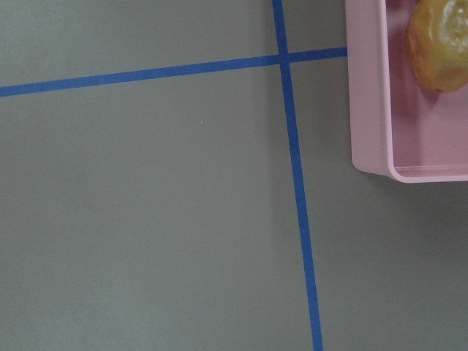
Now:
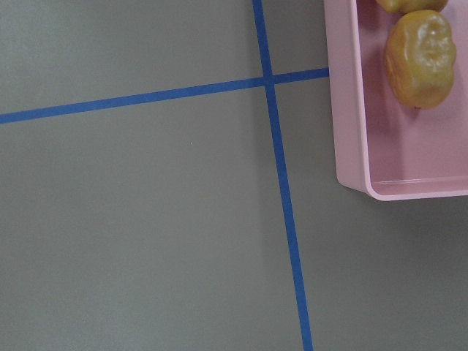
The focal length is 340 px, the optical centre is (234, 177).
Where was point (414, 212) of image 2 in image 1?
[430, 199]
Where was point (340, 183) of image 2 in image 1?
[355, 167]
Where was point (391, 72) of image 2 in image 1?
[413, 52]
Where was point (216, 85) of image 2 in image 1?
[229, 62]
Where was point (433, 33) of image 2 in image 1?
[460, 11]
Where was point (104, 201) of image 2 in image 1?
[110, 180]
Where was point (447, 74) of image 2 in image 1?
out of view
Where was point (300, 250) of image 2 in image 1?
[311, 235]
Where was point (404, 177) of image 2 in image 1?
[422, 162]
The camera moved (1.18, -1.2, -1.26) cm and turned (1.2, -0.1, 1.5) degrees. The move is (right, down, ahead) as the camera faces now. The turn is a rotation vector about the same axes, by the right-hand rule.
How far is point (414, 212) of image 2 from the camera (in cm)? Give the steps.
In image 1: (430, 199)
Lens distortion: small
With the camera's turn undone = (430, 199) rotated by (-1.2, 0.1, -1.5) degrees = (432, 201)
Shift in x = 432 − 414 = 18 px
Pixels from centre = 432 − 234 = 198 px
Depth = (focal length × move right − pixels from centre × move ahead) ÷ shift = (340 × 1.18 − 198 × (-1.26)) ÷ 18 = (401.2 − (-249.48)) ÷ 18 = 650.68 ÷ 18 = 36.1 cm
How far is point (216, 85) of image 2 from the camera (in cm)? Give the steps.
In image 1: (229, 62)
Lens distortion: small
With the camera's turn undone = (229, 62) rotated by (-1.2, 0.1, -1.5) degrees = (227, 70)
Shift in y = 70 − 85 = -15 px
Pixels from centre = 70 − 177 = -107 px
Depth = (focal length × move down − pixels from centre × move ahead) ÷ shift = (340 × (-1.2) − (-107) × (-1.26)) ÷ (-15) = (-408 − 134.82) ÷ (-15) = -542.82 ÷ (-15) = 36.2 cm
